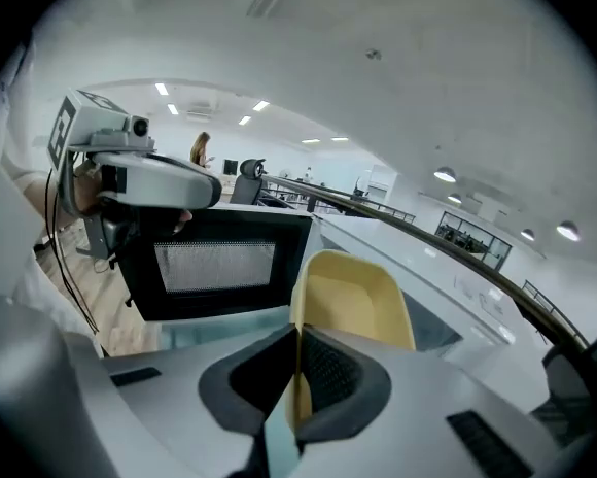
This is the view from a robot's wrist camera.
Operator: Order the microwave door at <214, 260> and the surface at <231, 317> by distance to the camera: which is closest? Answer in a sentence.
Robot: The microwave door at <214, 260> is nearer.
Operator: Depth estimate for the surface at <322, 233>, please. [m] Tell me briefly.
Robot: 0.286 metres, roughly.
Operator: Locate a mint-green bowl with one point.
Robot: I don't see a mint-green bowl.
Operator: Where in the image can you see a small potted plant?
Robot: There isn't a small potted plant in this view.
